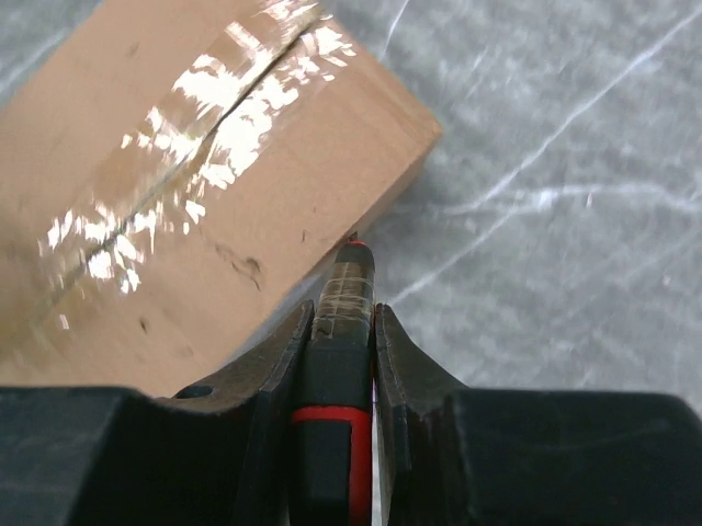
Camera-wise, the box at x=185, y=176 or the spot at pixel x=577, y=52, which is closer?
the box at x=185, y=176
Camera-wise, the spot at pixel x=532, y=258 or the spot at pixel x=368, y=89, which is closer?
the spot at pixel x=368, y=89
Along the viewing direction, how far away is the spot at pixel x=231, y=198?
20.0 cm
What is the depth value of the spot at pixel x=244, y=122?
20.0 cm
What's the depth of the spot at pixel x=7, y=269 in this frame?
20.1 cm
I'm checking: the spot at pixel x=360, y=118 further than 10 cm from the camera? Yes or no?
yes
